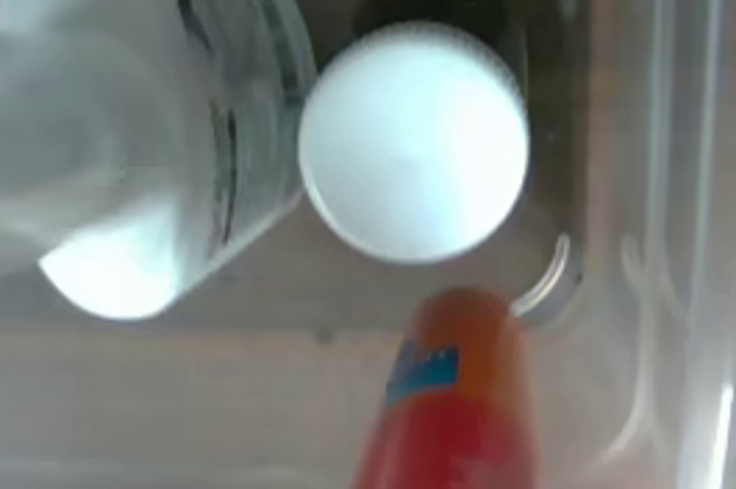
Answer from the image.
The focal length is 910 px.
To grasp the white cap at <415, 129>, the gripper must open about 30 mm.
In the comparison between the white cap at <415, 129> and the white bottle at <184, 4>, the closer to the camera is the white cap.
